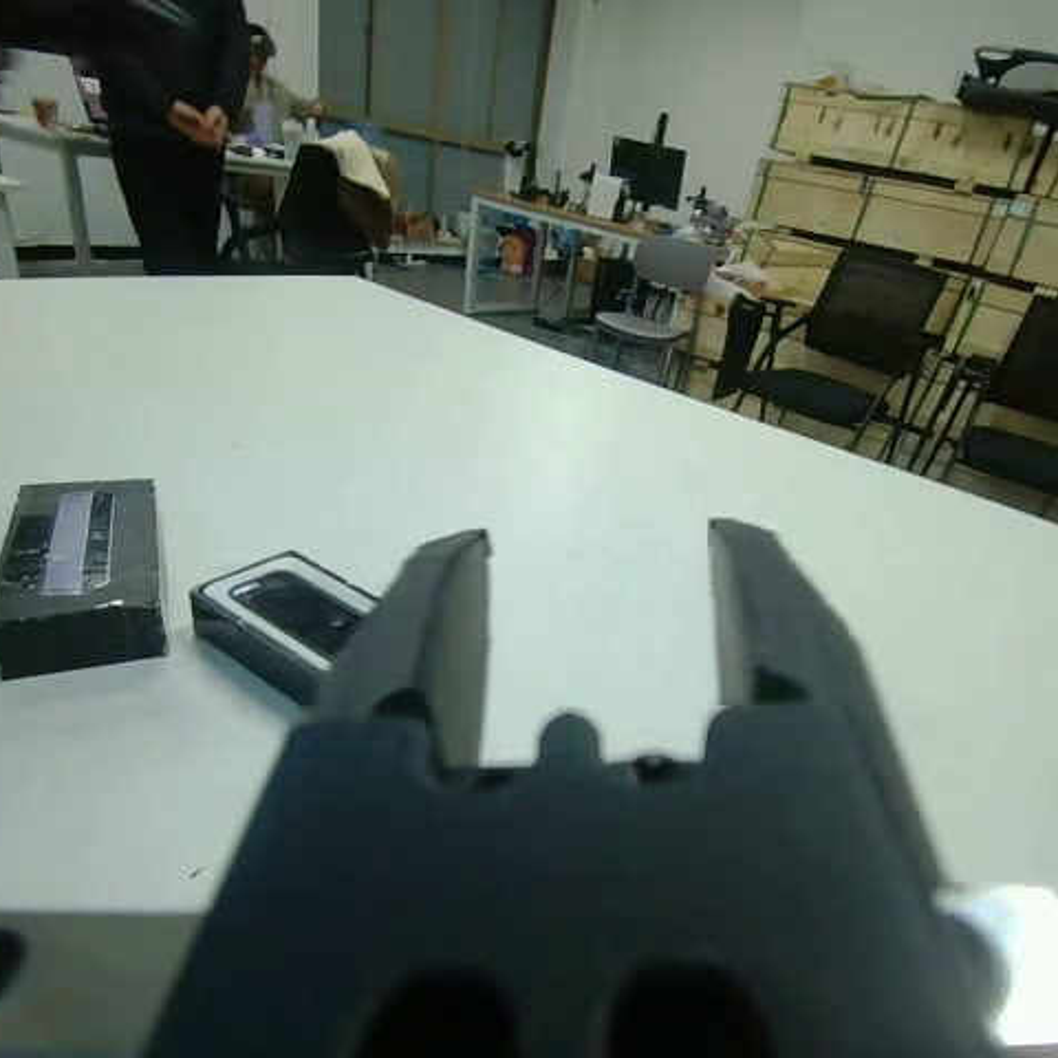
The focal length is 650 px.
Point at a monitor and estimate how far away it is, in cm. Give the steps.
Pixel: (651, 166)
Opposite edges: (611, 167), (683, 180)
Span in pixels = √((683 - 611)² + (180 - 167)²) = 73 px
Physical span ≈ 44.7 cm
Distance from the camera = focal length · physical span / span in pixels = 650 · 44.7 / 73 = 398.0 cm
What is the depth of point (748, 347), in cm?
259.5
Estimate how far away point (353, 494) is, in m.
0.401
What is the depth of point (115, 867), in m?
0.184
